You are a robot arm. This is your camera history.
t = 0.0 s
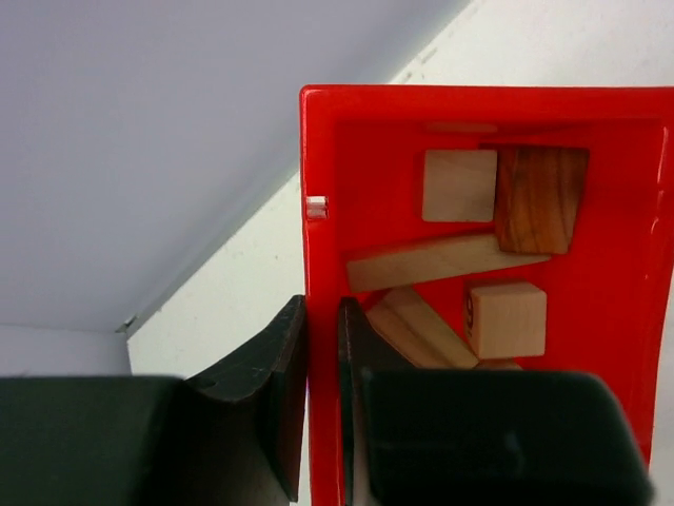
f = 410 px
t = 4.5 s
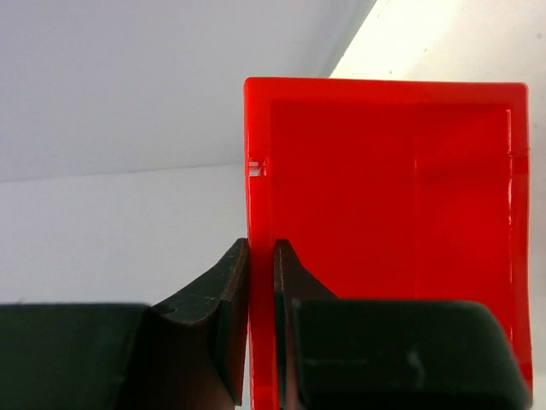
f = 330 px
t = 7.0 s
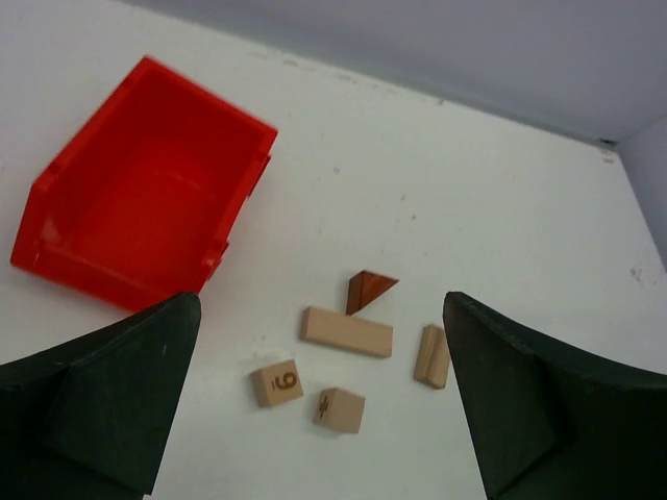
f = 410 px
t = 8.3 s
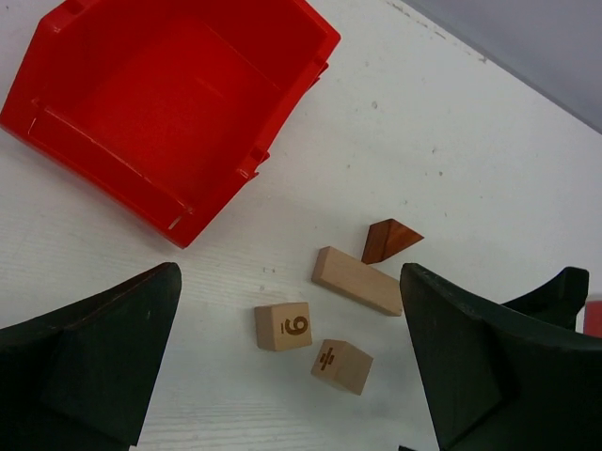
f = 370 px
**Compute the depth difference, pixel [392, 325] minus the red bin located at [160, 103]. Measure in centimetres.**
Approximately 7.2 cm.

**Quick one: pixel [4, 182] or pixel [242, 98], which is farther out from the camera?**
Pixel [242, 98].

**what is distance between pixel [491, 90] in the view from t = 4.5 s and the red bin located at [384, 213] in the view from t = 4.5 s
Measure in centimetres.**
Approximately 8.2 cm.

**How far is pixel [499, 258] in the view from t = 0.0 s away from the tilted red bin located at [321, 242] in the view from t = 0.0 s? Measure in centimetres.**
Approximately 8.7 cm.

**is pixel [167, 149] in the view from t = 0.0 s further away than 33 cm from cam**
Yep.

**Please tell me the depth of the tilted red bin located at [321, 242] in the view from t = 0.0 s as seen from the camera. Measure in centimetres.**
Approximately 12.0 cm.

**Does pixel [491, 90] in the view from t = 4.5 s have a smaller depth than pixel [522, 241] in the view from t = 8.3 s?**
Yep.

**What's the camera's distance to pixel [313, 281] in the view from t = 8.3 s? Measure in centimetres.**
Approximately 29.9 cm.

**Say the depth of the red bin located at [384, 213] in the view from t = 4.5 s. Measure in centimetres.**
Approximately 19.2 cm.

